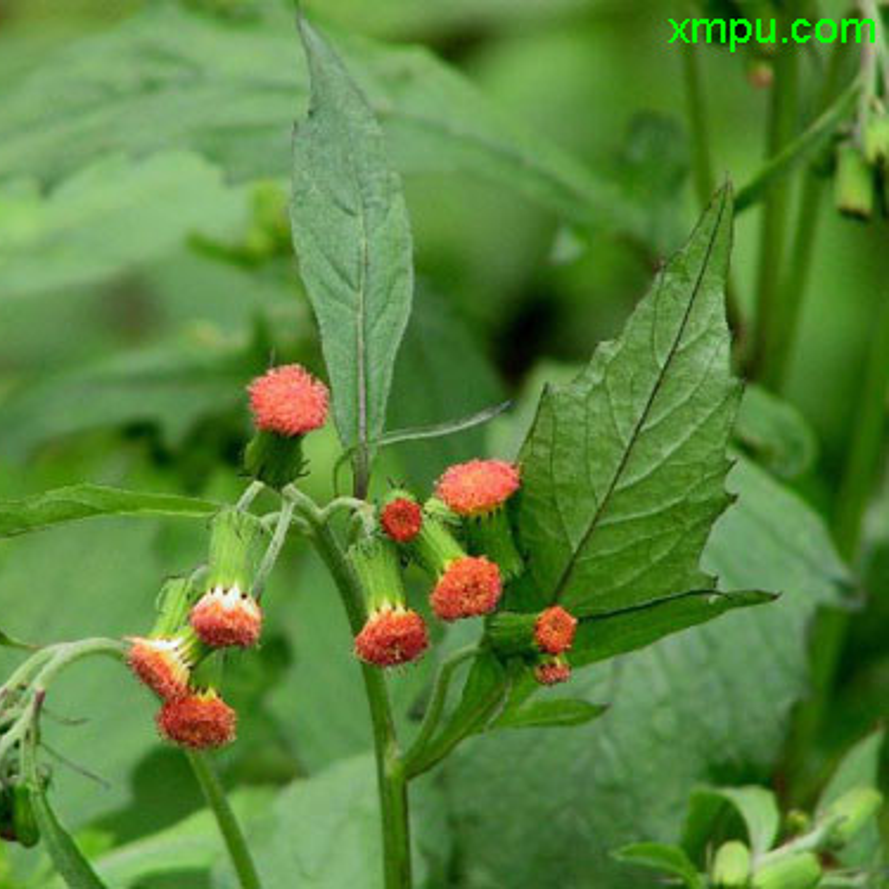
**Question:** Actual length of the green leaf located at (349, 240), please. Report lengths in inches. Leave out the unit.
**Answer:** 2

**Question:** Can the hand, opened 1 inch, get around the green leaf located at (349, 240)? Return a boolean.
**Answer:** true

**Question:** What is the true length of the cluster of flower buds located at (202, 634), not its size in pixels? Report lengths in inches. Leave out the unit.
**Answer:** 1

